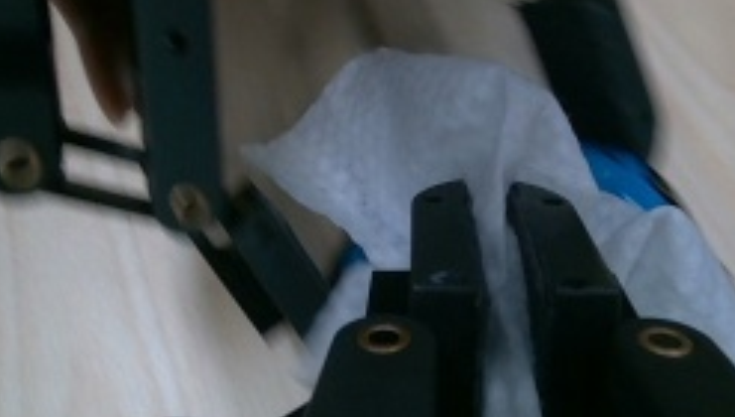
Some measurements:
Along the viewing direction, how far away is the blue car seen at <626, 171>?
About 12.4cm.
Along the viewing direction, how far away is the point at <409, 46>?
About 16.4cm.
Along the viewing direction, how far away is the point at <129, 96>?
About 10.2cm.
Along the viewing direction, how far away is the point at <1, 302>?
About 13.8cm.
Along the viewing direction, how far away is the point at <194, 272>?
About 14.0cm.
